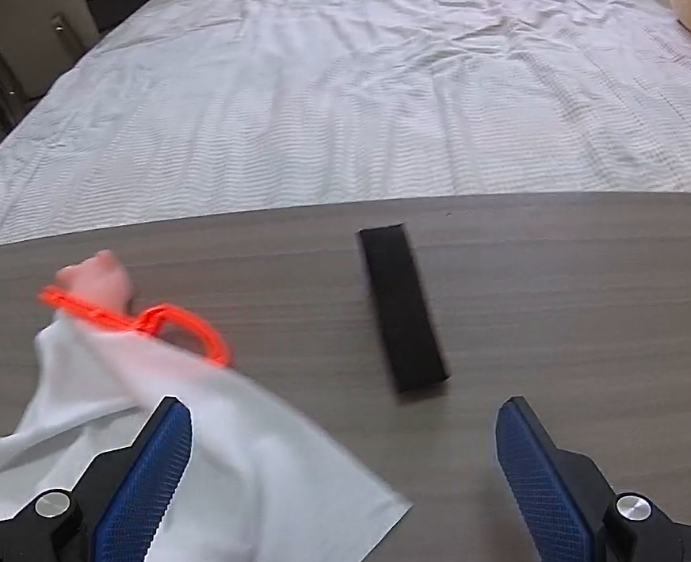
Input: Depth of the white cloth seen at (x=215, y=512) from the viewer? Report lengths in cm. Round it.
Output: 16 centimeters
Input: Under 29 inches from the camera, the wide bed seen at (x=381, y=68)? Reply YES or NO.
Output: YES
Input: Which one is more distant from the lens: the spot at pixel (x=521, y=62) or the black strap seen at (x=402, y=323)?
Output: the spot at pixel (x=521, y=62)
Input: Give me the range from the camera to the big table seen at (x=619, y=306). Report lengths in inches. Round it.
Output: 7 inches
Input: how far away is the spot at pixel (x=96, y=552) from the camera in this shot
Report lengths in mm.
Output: 62 millimeters
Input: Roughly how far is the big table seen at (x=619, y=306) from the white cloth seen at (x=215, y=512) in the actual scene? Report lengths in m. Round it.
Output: 0.18 meters
